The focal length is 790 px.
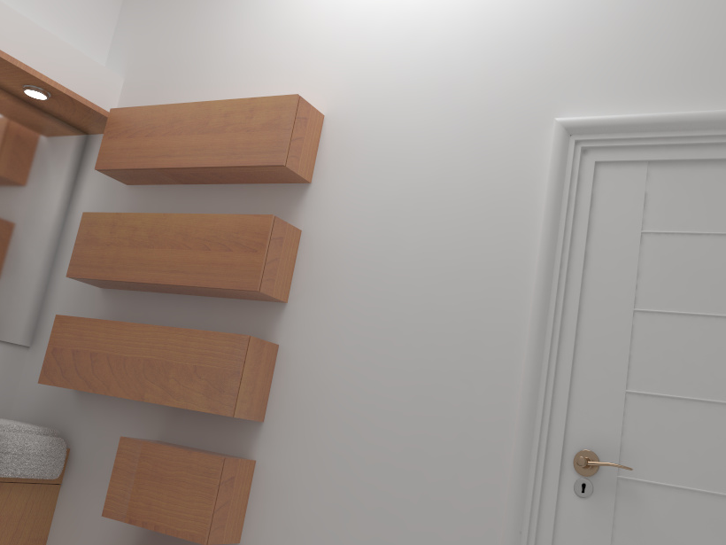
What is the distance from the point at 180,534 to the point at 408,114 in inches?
56.9

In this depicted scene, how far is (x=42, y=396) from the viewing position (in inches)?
117

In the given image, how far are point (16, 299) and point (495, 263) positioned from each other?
187 cm

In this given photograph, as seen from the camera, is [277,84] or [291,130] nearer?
[291,130]

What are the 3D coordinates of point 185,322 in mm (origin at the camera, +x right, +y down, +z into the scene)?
(-610, 170, 2728)

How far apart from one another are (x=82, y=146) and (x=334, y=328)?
1.50 meters

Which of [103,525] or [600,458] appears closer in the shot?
[600,458]

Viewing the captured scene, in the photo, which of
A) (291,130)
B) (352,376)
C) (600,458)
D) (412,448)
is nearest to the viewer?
(600,458)

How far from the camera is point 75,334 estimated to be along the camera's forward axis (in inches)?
108

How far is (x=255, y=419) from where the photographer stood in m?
2.42

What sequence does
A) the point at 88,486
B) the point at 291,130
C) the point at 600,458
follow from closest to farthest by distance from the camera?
the point at 600,458, the point at 291,130, the point at 88,486

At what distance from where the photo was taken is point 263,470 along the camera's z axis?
2.42 m

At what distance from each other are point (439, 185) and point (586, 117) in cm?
48

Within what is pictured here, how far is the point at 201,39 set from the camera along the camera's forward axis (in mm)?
3077

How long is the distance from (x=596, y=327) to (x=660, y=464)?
37 cm

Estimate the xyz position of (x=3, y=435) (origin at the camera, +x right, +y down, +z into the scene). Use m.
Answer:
(-1.16, 0.53, 2.59)

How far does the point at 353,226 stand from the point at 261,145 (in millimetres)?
404

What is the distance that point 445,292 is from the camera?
2.27m

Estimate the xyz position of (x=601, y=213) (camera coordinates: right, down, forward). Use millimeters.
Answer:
(646, -160, 2102)

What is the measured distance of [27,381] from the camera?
9.96ft

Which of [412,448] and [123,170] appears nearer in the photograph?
[412,448]

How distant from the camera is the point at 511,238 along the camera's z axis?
7.27 ft

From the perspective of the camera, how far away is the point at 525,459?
6.53ft
